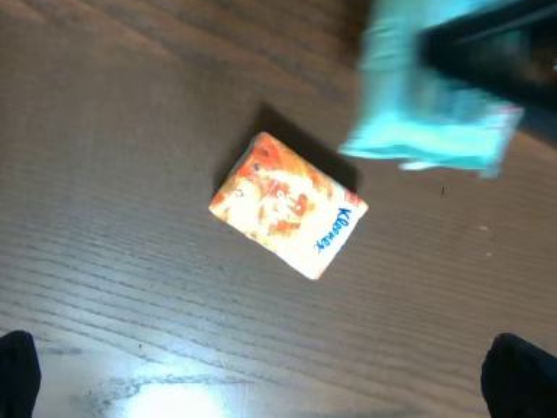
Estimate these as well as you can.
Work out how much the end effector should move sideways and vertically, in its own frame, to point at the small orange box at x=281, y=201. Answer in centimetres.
1.3 centimeters right and 4.4 centimeters down.
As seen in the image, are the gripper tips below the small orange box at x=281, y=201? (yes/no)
Yes.
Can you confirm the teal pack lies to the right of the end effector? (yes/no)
Yes.
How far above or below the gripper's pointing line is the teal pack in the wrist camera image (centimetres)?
0.5 centimeters up.
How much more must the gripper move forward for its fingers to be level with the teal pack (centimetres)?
14.0 centimeters.
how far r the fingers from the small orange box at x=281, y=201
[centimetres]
16.4 centimeters.
